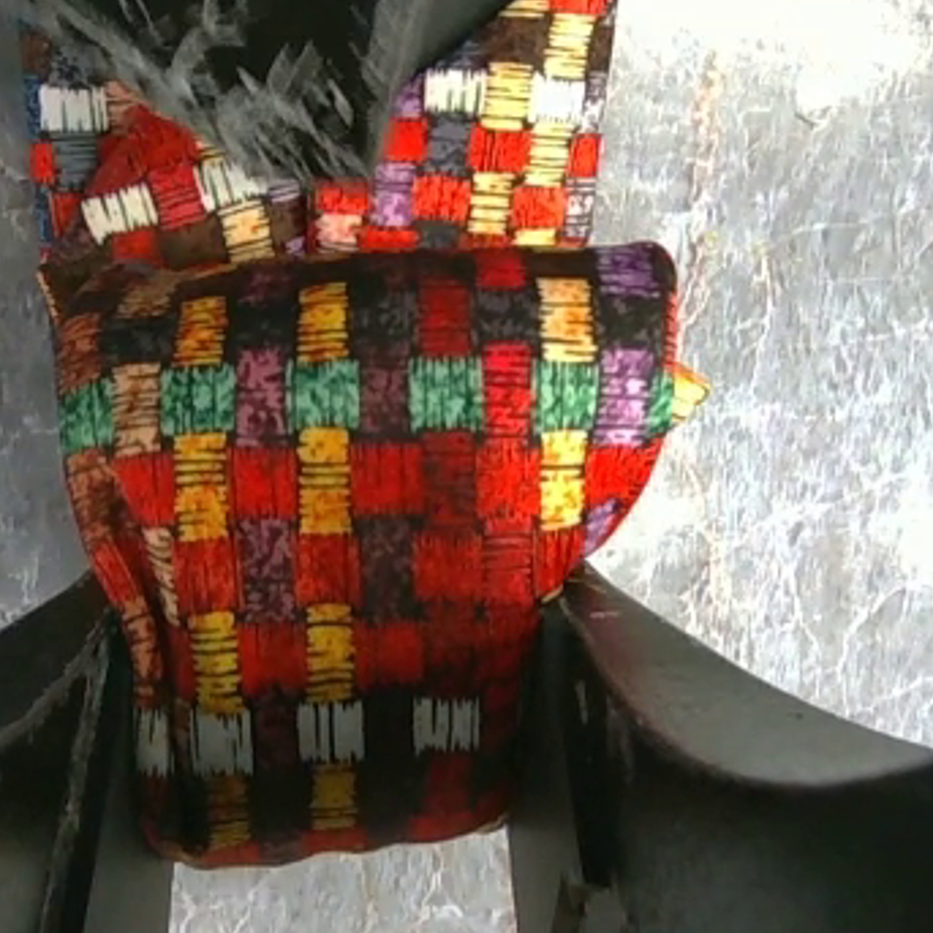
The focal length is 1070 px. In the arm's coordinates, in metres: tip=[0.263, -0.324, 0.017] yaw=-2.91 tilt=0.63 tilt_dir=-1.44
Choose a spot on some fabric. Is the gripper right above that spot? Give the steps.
Fabric: pixel (341, 463)
Spot straight below the gripper: (344, 494)
Error right in the picture ≈ -0.003 m
Error up in the picture ≈ 0.024 m
Picture right, in the arm's axes = (cos(yaw), sin(yaw)) = (cos(-2.91), sin(-2.91)) = (-0.973, -0.230)
Picture up, in the arm's axes = (-sin(yaw), cos(yaw)) = (0.230, -0.973)
Move = error right * picture right + error up * picture up = -0.003 * (-0.973, -0.230) + 0.024 * (0.230, -0.973) = (0.008, -0.023) m
Target = tip + move = (0.263, -0.324) + (0.008, -0.023) = (0.271, -0.347) m
Distance to move = sqrt(0.008^2 + (-0.023)^2) = 0.024 m
Lined up (within 0.02 m)? 0.024 >= 0.02, so no
